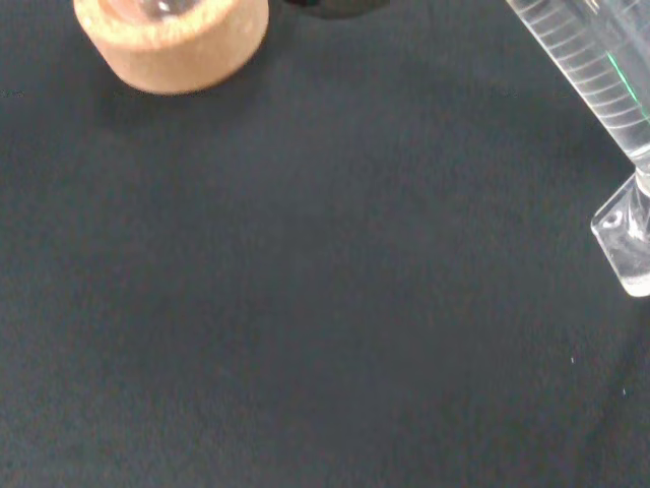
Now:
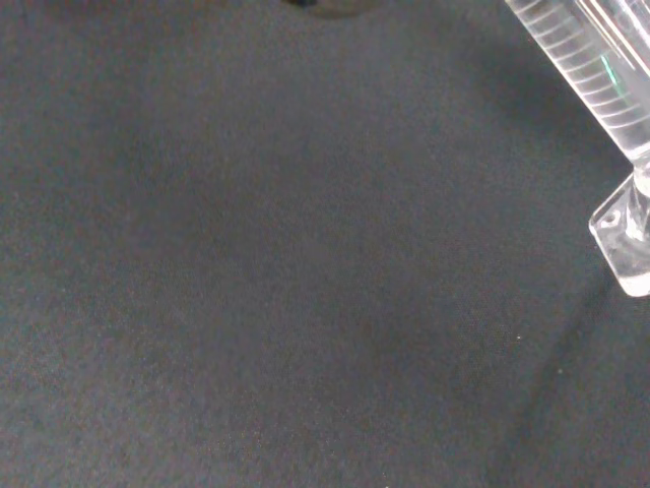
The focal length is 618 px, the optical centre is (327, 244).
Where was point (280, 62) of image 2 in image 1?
[303, 135]
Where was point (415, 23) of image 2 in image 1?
[424, 85]
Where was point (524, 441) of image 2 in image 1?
[597, 474]
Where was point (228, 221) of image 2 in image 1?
[264, 279]
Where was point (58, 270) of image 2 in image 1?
[110, 342]
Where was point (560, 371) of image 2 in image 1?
[624, 394]
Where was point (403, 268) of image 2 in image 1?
[440, 305]
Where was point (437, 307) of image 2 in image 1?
[480, 339]
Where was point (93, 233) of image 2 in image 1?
[142, 304]
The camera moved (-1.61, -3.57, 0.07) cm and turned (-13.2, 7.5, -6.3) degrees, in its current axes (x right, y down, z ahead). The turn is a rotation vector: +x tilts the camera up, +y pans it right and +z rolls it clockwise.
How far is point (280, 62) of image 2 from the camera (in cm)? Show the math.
Match in image 1: (303, 135)
Lens distortion: small
With the camera's turn undone = (303, 135) rotated by (13.2, -7.5, 6.3) degrees = (238, -30)
Disparity in y = -30 - 62 = -92 px
Pixels from centre = -30 - 244 = -274 px
Depth = (focal length · move down - pixels from centre · move ahead) / disparity = (618 · (-3.57) - (-274) · 0.07) / (-92) = (-2206.26 - (-19.18)) / (-92) = -2187.08 / (-92) = 23.8 cm
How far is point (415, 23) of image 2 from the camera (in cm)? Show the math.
Match in image 1: (424, 85)
Lens distortion: small
With the camera's turn undone = (424, 85) rotated by (13.2, -7.5, 6.3) degrees = (373, -67)
Disparity in y = -67 - 23 = -90 px
Pixels from centre = -67 - 244 = -311 px
Depth = (focal length · move down - pixels from centre · move ahead) / disparity = (618 · (-3.57) - (-311) · 0.07) / (-90) = (-2206.26 - (-21.77)) / (-90) = -2184.49 / (-90) = 24.3 cm
